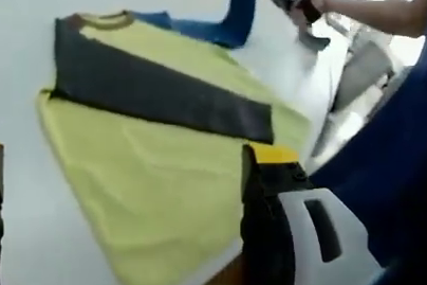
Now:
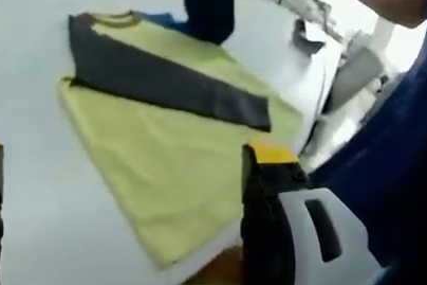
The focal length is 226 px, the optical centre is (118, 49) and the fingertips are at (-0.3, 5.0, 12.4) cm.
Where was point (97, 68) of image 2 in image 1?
[82, 78]
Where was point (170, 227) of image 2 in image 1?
[149, 258]
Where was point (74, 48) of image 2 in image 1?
[58, 56]
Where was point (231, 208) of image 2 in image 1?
[222, 235]
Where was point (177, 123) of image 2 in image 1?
[166, 139]
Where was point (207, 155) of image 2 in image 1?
[198, 176]
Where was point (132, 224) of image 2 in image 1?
[106, 254]
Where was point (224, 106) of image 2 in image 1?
[222, 117]
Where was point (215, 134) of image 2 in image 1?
[209, 150]
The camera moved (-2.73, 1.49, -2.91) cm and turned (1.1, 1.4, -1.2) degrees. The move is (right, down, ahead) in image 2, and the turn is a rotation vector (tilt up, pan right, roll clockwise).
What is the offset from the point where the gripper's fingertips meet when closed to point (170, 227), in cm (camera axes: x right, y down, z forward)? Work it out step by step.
Same point in image 1: (149, 258)
Lens distortion: too large to triangulate
Depth: about 14.9 cm
Right of the camera: about 4.6 cm
Down from the camera: about 15.6 cm
Offset = (right, down, depth) - fingertips = (4.6, 15.6, 14.9) - (-0.3, 5.0, 12.4) = (4.9, 10.6, 2.5) cm
If I closed now, would that point be between the fingertips? no
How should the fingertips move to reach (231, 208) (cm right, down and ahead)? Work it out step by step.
Same point in image 1: (222, 235)
Lens distortion: too large to triangulate
Depth: about 16.6 cm
Right of the camera: about 11.6 cm
Down from the camera: about 16.1 cm
Offset = (right, down, depth) - fingertips = (11.6, 16.1, 16.6) - (-0.3, 5.0, 12.4) = (11.9, 11.1, 4.2) cm
If I closed now, would that point be between the fingertips? no
